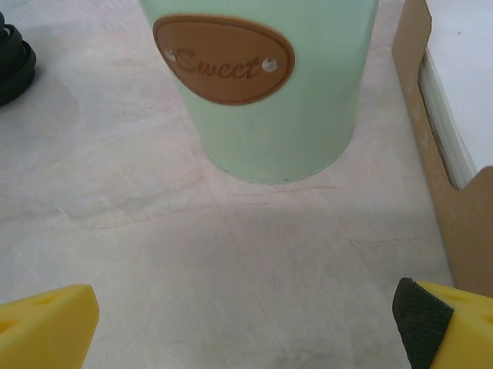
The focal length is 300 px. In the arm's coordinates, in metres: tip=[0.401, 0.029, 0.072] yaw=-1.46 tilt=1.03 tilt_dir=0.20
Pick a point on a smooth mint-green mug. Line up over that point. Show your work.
Smooth mint-green mug: pixel (267, 71)
Going straight down, the gripper lands at: (266, 326)
Error right in the image ≈ 0.011 m
Error up in the image ≈ 0.076 m
Image right, in the arm's axes = (cos(yaw), sin(yaw)) = (cos(-1.46), sin(-1.46)) = (0.111, -0.994)
Image up, in the arm's axes = (-sin(yaw), cos(yaw)) = (0.994, 0.111)
Move = error right × image right + error up × image up = 0.011 × (0.111, -0.994) + 0.076 × (0.994, 0.111) = (0.077, -0.002) m
Target = tip + move = (0.401, 0.029) + (0.077, -0.002) = (0.478, 0.027) m
Distance to move = √(0.077² + (-0.002)²) = 0.077 m
Lined up to begin with (within 0.02 m)? 0.077 ≥ 0.02, so no
